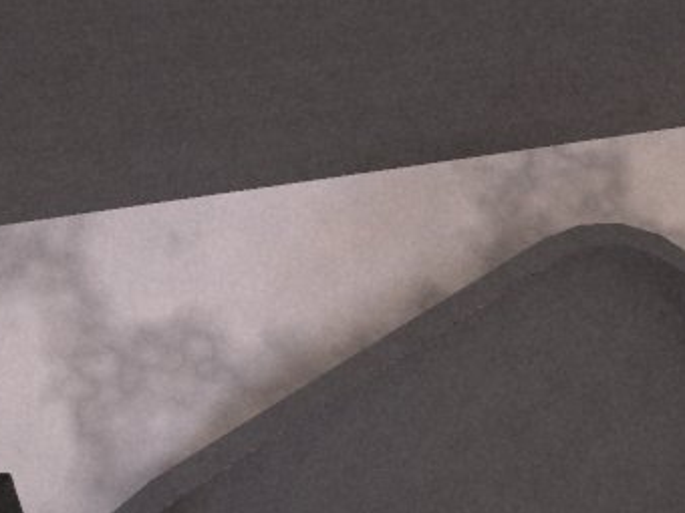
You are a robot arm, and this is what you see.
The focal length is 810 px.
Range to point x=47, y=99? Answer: 13.0 cm from the camera.
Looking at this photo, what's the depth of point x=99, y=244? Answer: I'd say 17.5 cm.
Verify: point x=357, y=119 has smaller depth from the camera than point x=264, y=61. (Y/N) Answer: N
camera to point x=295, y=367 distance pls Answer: The depth is 17.5 cm.
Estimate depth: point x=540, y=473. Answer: Somewhere near 17.4 cm.
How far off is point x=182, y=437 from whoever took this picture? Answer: 16.6 cm from the camera.
